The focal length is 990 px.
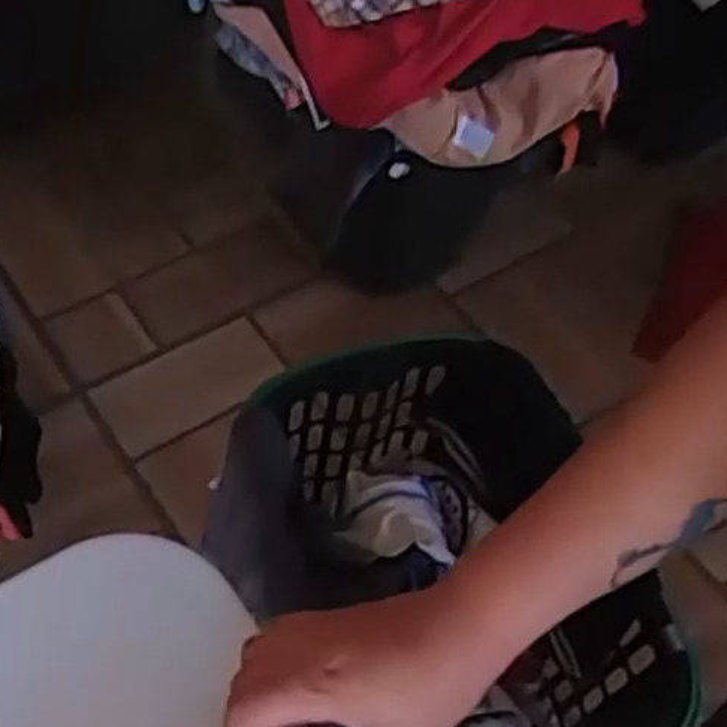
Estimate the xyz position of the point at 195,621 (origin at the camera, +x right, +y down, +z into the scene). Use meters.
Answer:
(-0.100, 0.153, 0.575)

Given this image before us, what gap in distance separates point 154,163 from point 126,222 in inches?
4.76

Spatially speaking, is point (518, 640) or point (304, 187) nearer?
point (518, 640)

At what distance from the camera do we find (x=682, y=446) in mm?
448

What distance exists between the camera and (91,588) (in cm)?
55.8

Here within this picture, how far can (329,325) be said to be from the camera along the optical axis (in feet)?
5.26

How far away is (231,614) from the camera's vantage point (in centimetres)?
58.0

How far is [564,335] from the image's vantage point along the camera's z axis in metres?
1.72

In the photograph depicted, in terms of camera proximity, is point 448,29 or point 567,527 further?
point 448,29

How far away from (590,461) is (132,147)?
1.54m

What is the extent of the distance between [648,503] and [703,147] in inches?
62.80

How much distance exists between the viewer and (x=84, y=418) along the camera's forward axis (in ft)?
4.67

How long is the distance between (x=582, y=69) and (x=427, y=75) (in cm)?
21.2

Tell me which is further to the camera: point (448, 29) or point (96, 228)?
point (96, 228)

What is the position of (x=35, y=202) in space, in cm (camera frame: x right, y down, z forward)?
(-61.6, -30.2, 181.5)

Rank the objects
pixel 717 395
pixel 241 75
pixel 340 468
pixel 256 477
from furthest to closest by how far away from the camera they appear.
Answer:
pixel 241 75 → pixel 340 468 → pixel 256 477 → pixel 717 395

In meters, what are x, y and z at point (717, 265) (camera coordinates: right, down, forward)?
(0.608, -0.167, 1.822)

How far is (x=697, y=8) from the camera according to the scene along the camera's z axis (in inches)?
60.49

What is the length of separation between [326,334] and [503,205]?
35.3 cm

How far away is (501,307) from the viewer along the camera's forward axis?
168.2 centimetres

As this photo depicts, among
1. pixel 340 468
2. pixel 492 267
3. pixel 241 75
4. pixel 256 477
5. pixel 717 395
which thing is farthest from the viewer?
pixel 492 267

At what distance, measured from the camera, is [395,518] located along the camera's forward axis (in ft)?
3.30

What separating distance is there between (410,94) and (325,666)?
3.056 feet
